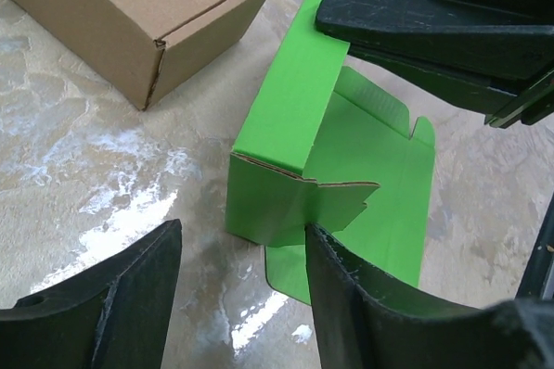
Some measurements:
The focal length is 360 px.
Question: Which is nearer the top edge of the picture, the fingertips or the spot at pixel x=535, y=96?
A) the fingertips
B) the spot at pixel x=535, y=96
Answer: B

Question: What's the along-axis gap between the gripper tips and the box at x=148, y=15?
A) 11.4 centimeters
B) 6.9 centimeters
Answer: B

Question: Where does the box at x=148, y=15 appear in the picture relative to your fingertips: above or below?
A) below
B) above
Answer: B

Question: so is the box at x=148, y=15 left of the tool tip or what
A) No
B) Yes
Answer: B

